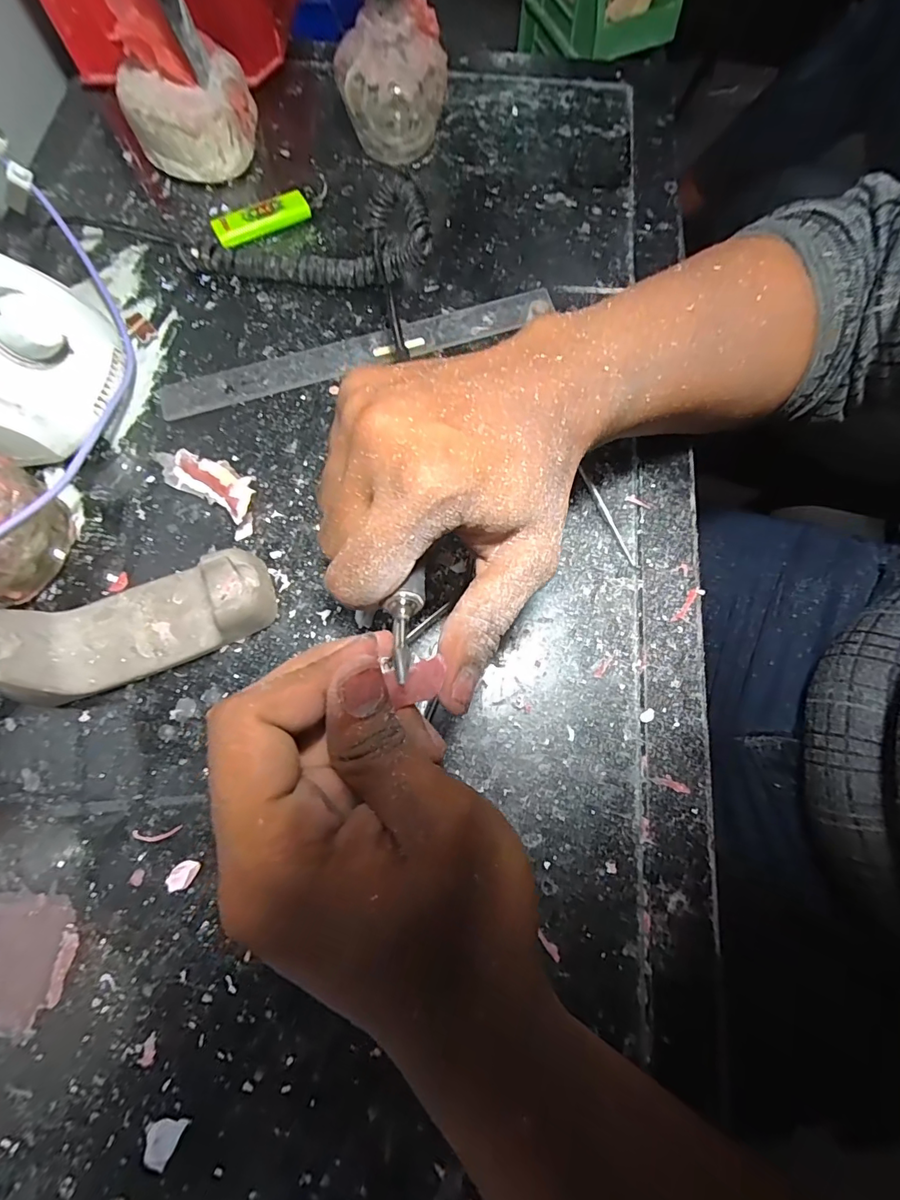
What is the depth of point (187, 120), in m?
0.326
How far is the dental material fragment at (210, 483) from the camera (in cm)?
27.1
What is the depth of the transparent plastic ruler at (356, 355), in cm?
30.8
